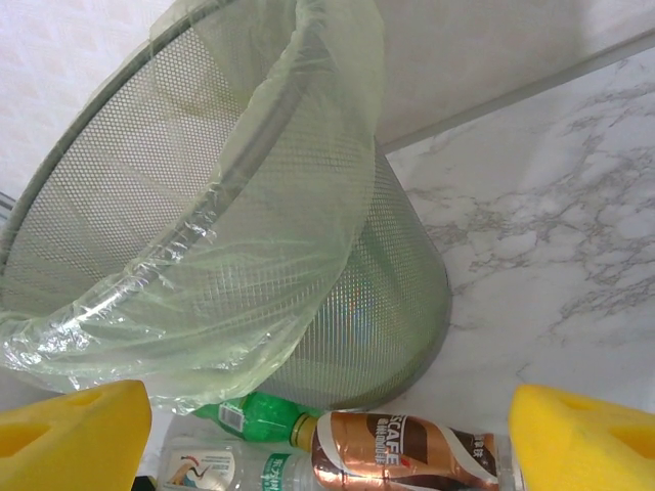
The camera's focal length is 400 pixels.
Pixel (x=438, y=117) sits 52.6 cm from the camera.
The estimated depth of pixel (x=380, y=54) from the camera is 22.0 cm.
The range from the camera to pixel (x=451, y=327) is 37.1 cm.
Along the depth axis, pixel (x=64, y=94) lies beyond pixel (x=614, y=350) by 21.7 cm.
Measured from the camera, pixel (x=58, y=356) is 17.2 cm away.
The range from the camera to pixel (x=349, y=380) is 30.4 cm.
